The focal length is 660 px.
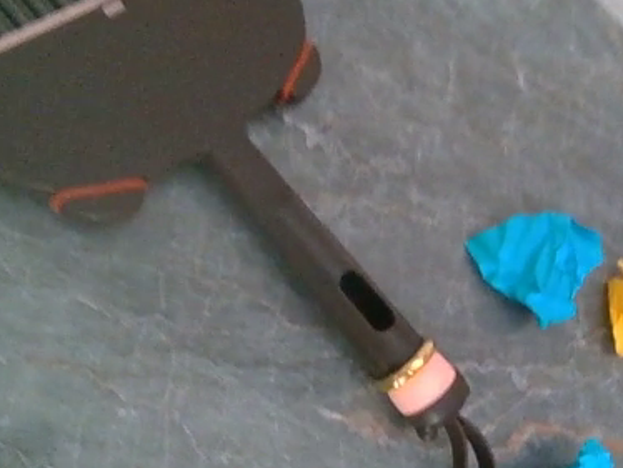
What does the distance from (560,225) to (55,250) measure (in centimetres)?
22.0

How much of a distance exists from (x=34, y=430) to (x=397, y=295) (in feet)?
0.48

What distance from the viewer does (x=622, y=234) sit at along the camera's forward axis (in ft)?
1.15

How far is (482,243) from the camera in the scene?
0.30 metres

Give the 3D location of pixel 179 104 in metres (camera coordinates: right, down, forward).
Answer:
(-0.047, -0.046, 0.244)

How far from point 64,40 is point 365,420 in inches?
6.91

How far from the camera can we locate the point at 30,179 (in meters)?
0.22

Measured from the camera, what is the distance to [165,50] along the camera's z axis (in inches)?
9.80

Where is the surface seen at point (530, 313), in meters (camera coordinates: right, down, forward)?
(0.106, 0.039, 0.307)

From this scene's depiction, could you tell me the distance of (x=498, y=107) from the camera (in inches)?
13.34

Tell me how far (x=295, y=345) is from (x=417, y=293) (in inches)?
2.47

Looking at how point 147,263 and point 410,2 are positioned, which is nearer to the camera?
point 147,263

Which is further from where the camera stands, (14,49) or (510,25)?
(510,25)

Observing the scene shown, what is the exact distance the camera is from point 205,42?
0.26 metres

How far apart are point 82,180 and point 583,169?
0.26 m

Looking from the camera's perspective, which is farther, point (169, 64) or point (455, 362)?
point (455, 362)

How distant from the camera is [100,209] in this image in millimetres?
223

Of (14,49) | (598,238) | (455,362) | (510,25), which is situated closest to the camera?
(14,49)

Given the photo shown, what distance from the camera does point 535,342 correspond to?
303mm

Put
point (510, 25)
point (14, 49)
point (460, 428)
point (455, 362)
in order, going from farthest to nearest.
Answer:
point (510, 25) > point (455, 362) > point (460, 428) > point (14, 49)

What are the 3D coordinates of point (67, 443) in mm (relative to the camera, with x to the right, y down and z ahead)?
(-78, 68, 215)

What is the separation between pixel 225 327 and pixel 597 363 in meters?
0.19

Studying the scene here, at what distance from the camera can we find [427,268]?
0.29 metres
